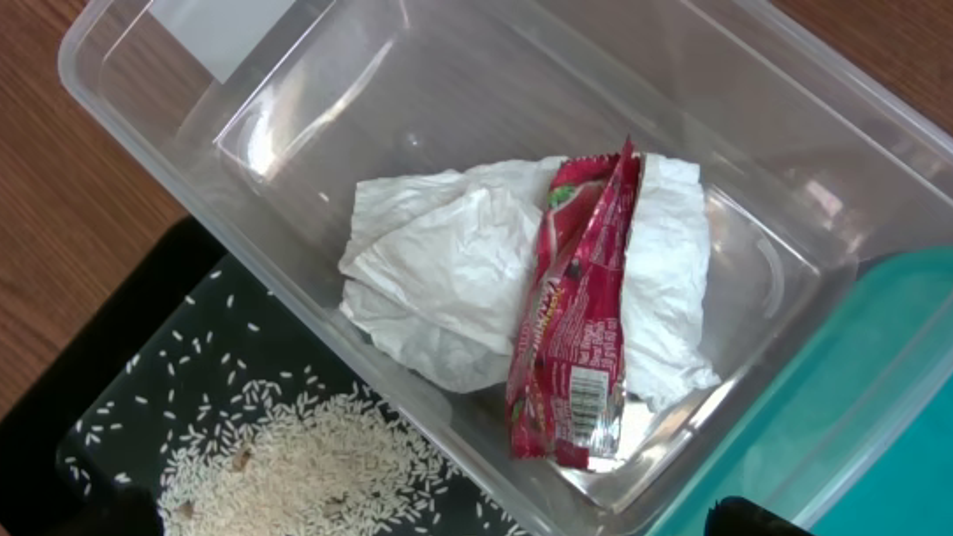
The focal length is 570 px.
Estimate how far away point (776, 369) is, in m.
0.270
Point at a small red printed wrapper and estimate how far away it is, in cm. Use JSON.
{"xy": [565, 394], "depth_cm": 23.9}
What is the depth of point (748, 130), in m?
0.252
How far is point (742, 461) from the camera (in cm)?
27.3
